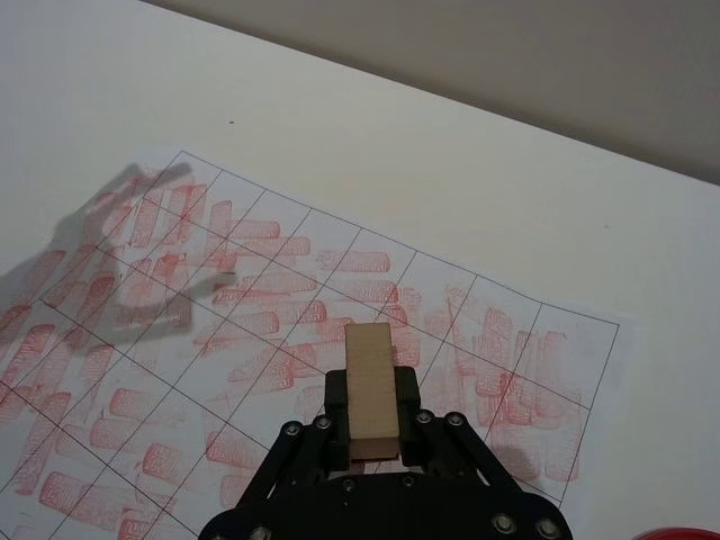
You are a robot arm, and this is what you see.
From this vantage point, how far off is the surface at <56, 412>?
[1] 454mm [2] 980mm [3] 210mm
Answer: 3
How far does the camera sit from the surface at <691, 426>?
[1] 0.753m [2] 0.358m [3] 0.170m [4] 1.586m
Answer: 3
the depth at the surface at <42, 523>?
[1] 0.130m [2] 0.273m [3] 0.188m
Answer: 3
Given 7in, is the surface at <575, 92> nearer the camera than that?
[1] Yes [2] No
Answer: 2
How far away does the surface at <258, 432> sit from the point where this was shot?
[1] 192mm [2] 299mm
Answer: 1
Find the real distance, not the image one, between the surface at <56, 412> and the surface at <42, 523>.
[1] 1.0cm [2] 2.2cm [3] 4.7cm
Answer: 3
